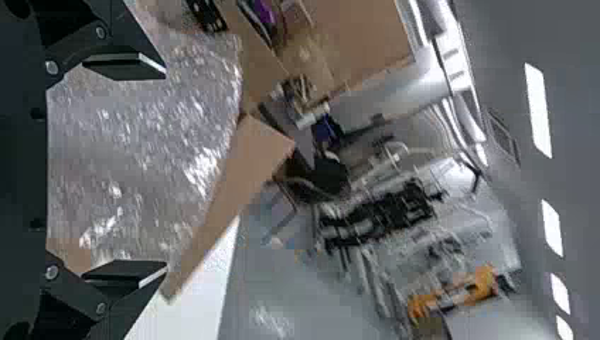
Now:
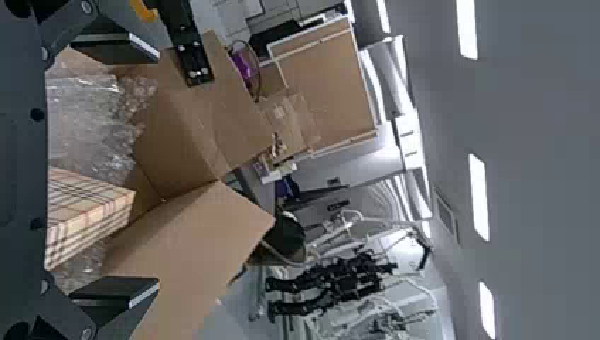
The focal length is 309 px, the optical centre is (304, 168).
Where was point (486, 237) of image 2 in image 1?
[548, 154]
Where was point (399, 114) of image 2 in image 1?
[440, 31]
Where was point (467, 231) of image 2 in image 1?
[527, 150]
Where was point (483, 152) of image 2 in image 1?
[541, 61]
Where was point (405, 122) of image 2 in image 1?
[447, 40]
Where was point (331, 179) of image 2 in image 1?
[373, 115]
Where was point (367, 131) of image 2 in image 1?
[404, 56]
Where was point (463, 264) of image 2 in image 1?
[523, 184]
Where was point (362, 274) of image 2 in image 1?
[411, 203]
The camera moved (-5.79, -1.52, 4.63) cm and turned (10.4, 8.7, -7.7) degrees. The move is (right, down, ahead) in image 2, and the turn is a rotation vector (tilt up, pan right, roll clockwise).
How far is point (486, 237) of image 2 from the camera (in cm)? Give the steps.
Same point in image 1: (548, 154)
Lens distortion: small
With the camera's turn undone = (548, 154) rotated by (-10.4, -8.7, 7.7) degrees = (479, 236)
Parallax in x = 479 - 486 = -7 px, too small to triangulate
Depth: about 384.5 cm
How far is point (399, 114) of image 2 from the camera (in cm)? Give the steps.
Same point in image 1: (440, 31)
Lens distortion: small
With the camera's turn undone = (440, 31) rotated by (-10.4, -8.7, 7.7) degrees = (393, 113)
Parallax in x = 393 - 399 = -6 px, too small to triangulate
Depth: about 451.0 cm
